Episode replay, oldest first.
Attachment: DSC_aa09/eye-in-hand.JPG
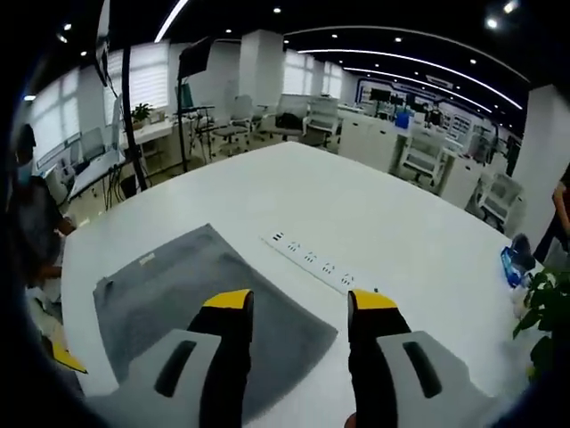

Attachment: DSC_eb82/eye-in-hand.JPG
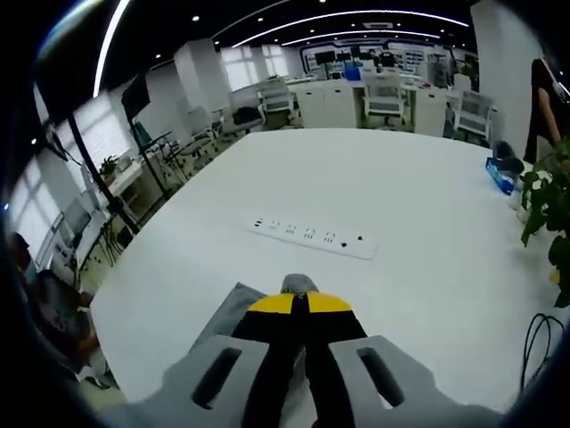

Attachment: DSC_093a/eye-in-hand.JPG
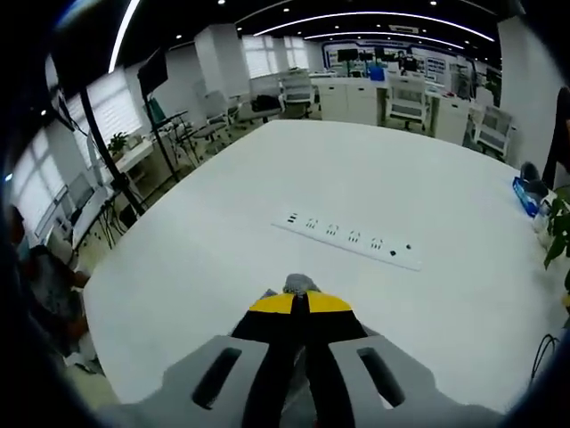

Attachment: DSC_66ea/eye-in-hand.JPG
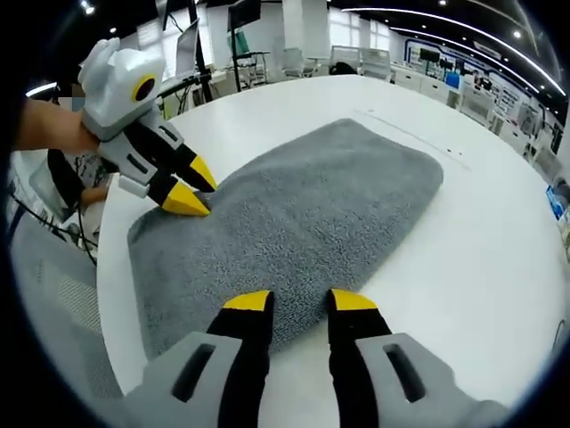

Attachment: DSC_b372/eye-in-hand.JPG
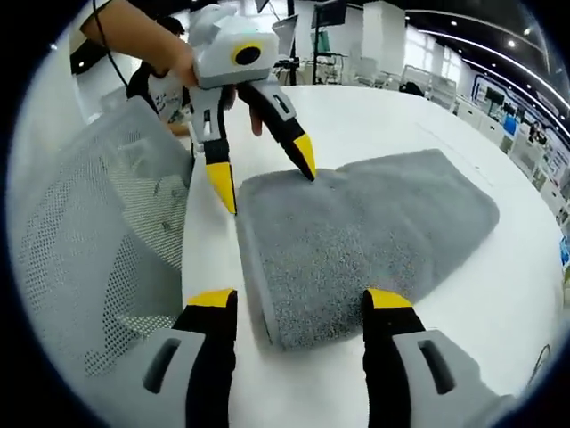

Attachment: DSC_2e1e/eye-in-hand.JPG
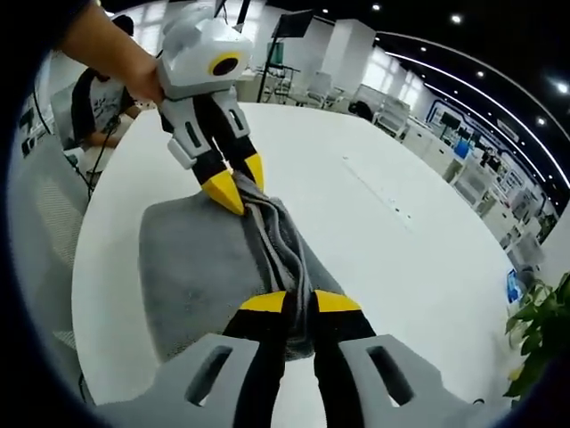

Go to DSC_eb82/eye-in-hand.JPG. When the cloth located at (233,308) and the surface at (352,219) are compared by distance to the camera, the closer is the cloth located at (233,308).
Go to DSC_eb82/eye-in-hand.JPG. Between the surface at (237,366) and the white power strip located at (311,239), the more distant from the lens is the white power strip located at (311,239).
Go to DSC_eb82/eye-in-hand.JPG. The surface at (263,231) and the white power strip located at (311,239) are 0.1 m apart.
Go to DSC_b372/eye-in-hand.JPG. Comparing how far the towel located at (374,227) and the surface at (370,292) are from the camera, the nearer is the surface at (370,292).
